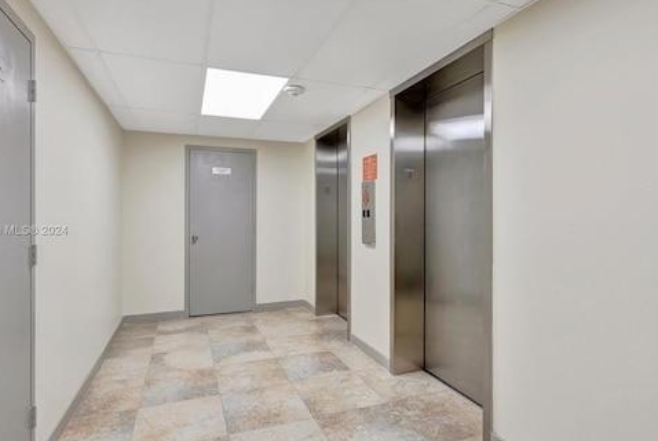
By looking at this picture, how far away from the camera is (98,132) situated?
3.39m

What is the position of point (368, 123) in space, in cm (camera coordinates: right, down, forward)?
(39, -96, 370)

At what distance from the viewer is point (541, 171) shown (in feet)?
6.23

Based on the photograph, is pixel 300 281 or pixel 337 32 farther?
pixel 300 281

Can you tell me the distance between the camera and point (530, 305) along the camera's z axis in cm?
196

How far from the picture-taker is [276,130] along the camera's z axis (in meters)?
4.68

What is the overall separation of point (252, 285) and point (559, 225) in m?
4.32

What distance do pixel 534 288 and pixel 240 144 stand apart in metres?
4.34

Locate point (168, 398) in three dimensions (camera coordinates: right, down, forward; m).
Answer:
(-1.22, 1.37, 2.80)

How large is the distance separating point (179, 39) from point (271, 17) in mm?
643

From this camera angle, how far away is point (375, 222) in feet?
11.7

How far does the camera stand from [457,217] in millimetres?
2939

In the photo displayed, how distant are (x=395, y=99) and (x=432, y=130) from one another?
41 centimetres

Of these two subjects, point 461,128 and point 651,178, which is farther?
point 461,128

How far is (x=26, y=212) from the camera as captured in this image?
186cm

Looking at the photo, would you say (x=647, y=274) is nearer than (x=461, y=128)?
Yes

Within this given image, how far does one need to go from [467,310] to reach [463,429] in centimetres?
83

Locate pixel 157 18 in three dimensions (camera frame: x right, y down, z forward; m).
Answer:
(-0.93, -1.10, 2.06)

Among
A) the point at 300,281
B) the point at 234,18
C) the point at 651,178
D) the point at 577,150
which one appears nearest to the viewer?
the point at 651,178

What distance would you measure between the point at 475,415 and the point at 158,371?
268cm

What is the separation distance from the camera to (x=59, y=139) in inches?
92.5

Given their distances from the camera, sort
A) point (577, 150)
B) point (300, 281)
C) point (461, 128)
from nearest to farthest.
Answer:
point (577, 150)
point (461, 128)
point (300, 281)

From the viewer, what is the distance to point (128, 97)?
3383 mm
